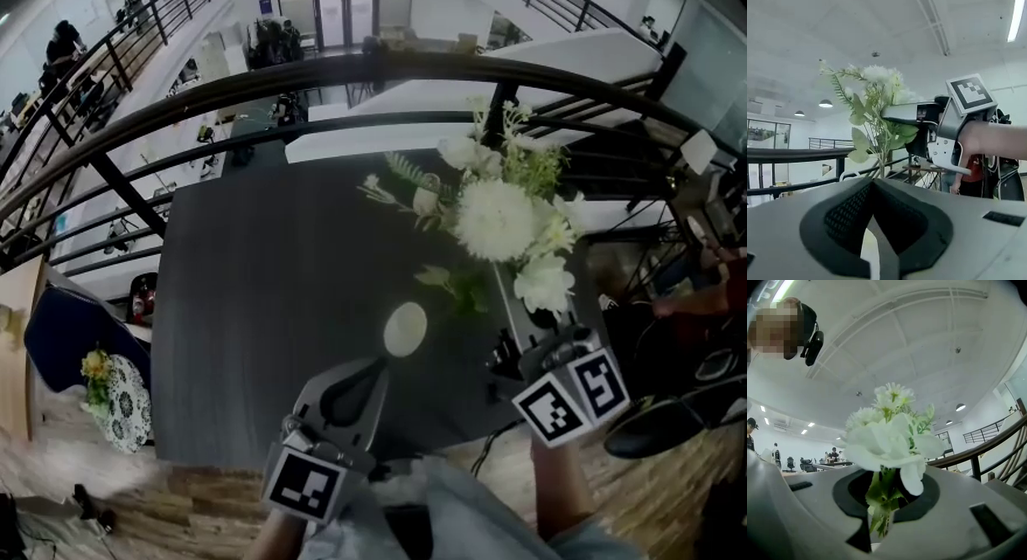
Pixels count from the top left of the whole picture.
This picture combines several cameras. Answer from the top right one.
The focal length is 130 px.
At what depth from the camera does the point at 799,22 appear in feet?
5.335

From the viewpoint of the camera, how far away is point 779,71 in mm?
3161

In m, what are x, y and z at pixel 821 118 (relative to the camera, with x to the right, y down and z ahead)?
(-3.372, -1.010, 5.902)

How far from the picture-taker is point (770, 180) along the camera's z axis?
5362 mm

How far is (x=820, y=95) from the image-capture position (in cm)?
519.6

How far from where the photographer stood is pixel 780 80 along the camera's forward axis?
3713 millimetres

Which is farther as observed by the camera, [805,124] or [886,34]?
[805,124]

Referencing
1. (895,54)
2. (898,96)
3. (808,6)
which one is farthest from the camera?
(895,54)

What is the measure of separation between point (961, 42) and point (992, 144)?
384.6 cm

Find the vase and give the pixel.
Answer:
[869,258]

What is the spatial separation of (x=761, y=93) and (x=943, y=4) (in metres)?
6.854

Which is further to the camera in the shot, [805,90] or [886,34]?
[805,90]

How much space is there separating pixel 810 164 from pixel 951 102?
741.1 centimetres

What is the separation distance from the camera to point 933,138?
0.703 ft

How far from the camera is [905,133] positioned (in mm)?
238

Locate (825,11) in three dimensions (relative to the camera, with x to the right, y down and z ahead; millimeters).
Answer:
(-1216, -2529, 1528)

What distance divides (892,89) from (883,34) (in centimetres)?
322.2

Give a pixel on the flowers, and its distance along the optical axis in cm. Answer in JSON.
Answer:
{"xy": [873, 109], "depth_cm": 24.4}

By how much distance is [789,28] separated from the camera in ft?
5.622
